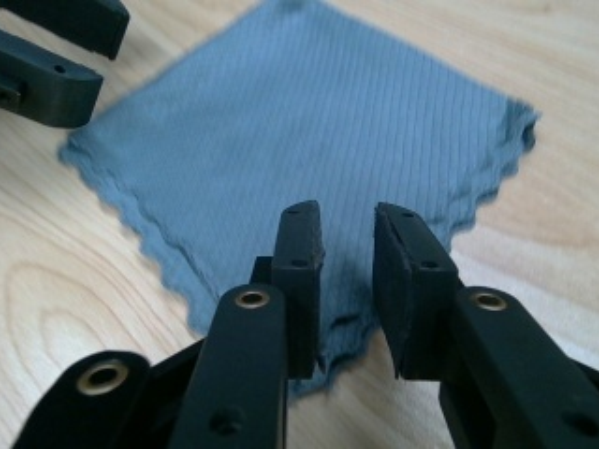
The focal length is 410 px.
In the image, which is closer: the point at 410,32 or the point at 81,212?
the point at 81,212

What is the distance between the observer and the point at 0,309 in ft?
0.401

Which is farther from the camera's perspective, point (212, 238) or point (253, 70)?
point (253, 70)

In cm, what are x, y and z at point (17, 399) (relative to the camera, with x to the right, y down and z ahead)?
(-7.4, 4.6, 10.9)

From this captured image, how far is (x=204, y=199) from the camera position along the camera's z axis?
0.440 feet

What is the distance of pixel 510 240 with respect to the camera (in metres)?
0.121

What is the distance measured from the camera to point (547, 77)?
155mm

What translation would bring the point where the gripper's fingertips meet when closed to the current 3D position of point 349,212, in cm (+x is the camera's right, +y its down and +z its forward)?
(0.3, -1.0, 1.5)

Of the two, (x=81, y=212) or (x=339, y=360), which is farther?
(x=81, y=212)

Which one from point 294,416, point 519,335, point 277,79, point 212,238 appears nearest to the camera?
point 519,335

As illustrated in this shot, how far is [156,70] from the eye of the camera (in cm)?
17.4

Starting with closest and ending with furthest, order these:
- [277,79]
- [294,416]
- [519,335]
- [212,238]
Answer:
1. [519,335]
2. [294,416]
3. [212,238]
4. [277,79]

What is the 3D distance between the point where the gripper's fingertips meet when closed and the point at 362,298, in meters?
0.017

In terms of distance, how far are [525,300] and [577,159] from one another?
2.29 inches

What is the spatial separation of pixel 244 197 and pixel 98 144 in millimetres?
60

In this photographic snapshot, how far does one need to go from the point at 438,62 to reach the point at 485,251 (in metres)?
0.083

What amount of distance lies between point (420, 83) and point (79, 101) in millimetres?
119

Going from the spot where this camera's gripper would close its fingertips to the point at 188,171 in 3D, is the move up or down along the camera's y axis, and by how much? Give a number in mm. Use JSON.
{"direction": "up", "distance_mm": 25}

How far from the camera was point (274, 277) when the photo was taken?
0.073 meters

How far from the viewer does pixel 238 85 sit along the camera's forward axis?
0.533 feet

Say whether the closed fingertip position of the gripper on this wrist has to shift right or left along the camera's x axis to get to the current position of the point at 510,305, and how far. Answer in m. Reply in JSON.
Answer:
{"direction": "right", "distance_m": 0.022}

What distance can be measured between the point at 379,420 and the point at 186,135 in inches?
4.44

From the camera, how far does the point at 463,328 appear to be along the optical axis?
2.48 inches

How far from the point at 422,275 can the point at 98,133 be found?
0.132 meters

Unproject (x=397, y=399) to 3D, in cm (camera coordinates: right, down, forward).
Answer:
(2.5, 4.4, 10.1)

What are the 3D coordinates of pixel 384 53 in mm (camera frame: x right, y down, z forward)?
(34, -69, 162)

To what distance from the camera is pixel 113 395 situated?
0.183 feet
